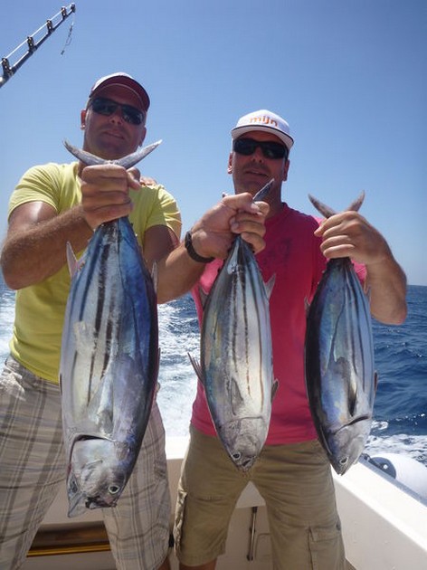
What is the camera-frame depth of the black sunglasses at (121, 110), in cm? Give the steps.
Opposite edges: (89, 102), (144, 119)
True size across the line of sight ≈ 15.5 cm
Size in the image = sqrt((144 - 89)^2 + (119 - 102)^2) = 58 px
Focal length ≈ 460 px
Depth = focal length * true size / size in the image = 460 * 15.5 / 58 = 122.9 cm
